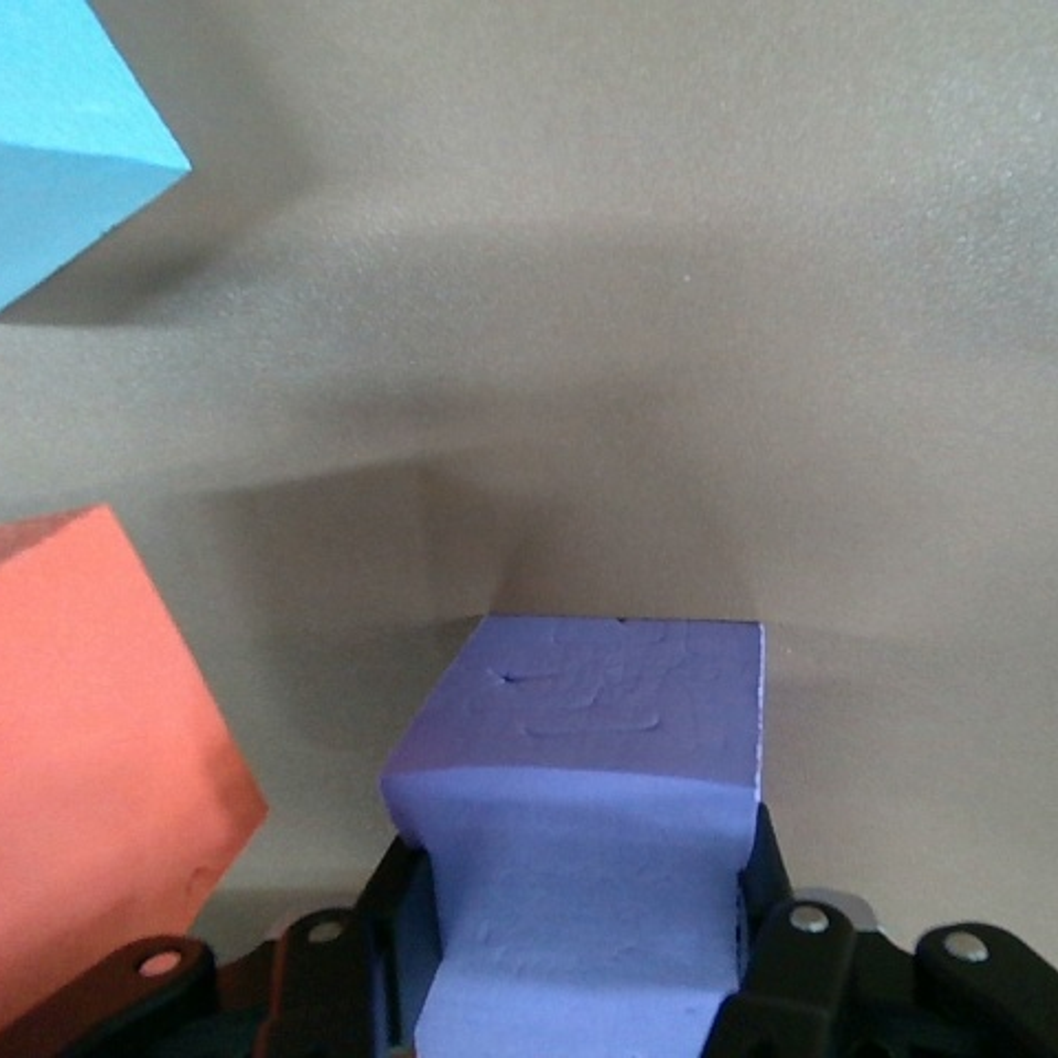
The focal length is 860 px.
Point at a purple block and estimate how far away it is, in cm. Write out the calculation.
Pixel: (574, 776)
Edge pixels: (405, 835), (751, 843)
Span in pixels = sqrt((751 - 405)^2 + (843 - 835)^2) = 346 px
Real span: about 5.3 cm
Distance = focal length * real span / span in pixels = 860 * 5.3 / 346 = 13.2 cm
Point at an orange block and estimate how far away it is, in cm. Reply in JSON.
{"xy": [98, 803], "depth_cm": 12.1}
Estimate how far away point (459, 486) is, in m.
0.176
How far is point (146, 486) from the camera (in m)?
0.184
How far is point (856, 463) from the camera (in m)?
0.165
